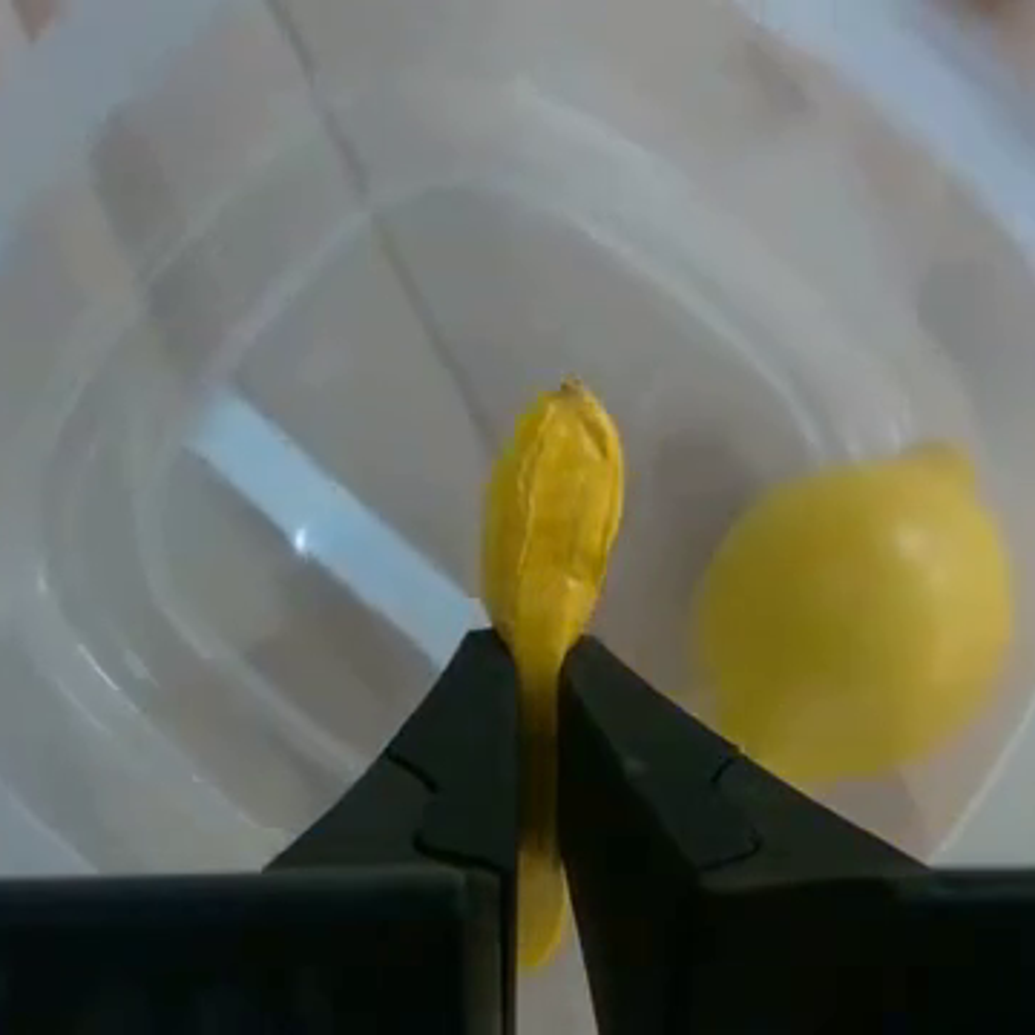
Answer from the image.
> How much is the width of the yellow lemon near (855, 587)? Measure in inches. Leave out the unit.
2.0
